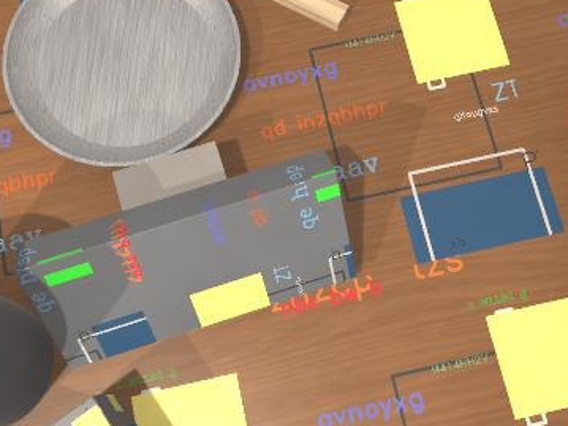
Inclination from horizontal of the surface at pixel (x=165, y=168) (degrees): 0°
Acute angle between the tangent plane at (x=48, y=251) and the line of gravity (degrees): 50°
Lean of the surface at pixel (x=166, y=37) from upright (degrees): 90°
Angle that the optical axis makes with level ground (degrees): 76°
